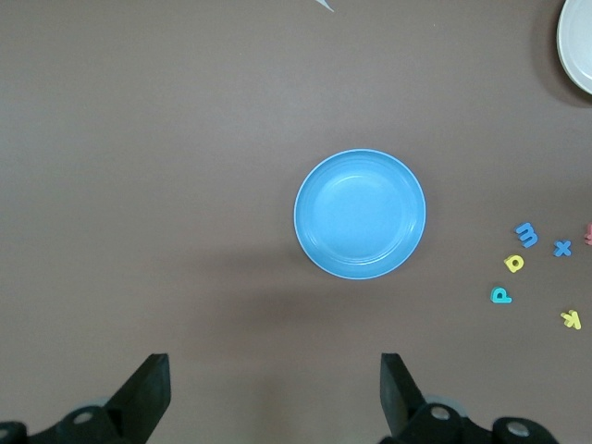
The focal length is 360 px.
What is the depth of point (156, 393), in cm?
13.6
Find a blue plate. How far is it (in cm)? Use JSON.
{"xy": [361, 203], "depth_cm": 55.1}
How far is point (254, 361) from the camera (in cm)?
59.9
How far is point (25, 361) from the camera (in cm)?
60.0
